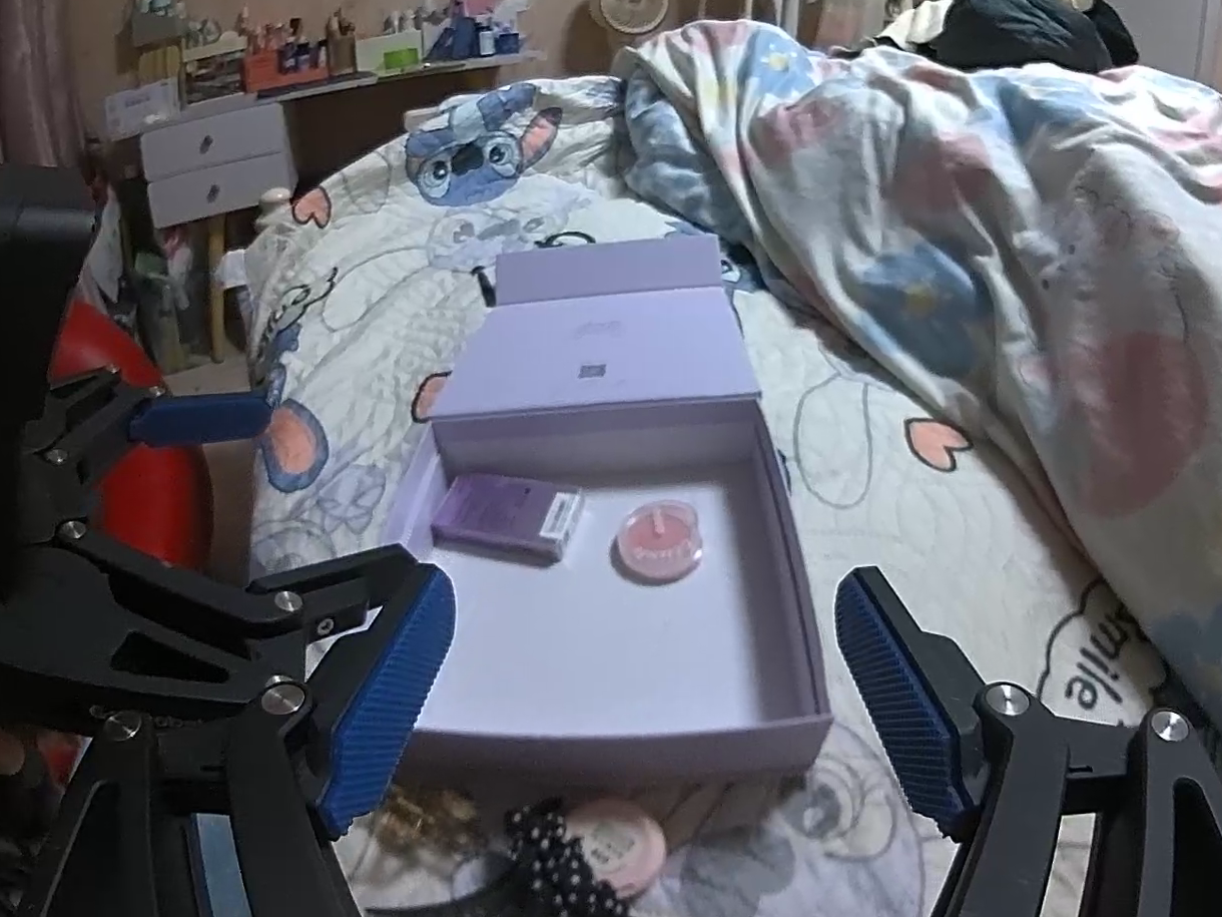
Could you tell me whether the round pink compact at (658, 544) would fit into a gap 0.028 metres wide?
no

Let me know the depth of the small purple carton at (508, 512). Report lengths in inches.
It's about 14.9 inches away.

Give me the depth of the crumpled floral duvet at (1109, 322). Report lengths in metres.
The camera is 0.323 metres from the crumpled floral duvet at (1109, 322).

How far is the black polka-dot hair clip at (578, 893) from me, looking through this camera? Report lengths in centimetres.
18.7 centimetres.

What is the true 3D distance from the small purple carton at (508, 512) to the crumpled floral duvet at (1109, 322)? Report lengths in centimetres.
Straight line: 41.6 centimetres.

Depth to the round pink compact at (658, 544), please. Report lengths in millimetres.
That's 358 millimetres.

